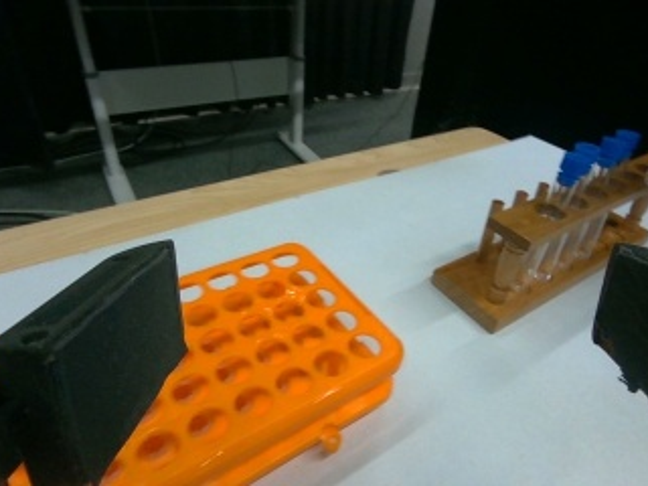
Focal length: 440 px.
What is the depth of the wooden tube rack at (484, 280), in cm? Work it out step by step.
True size ~ 19.6 cm
Edges: (447, 294), (643, 176)
Size in pixels = sqrt((643 - 447)**2 + (294 - 176)**2) = 229 px
Depth = focal length * true size / size in pixels = 440 * 19.6 / 229 = 37.7 cm
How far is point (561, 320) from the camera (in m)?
0.344
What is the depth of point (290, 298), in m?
0.270
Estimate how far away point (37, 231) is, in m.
0.408
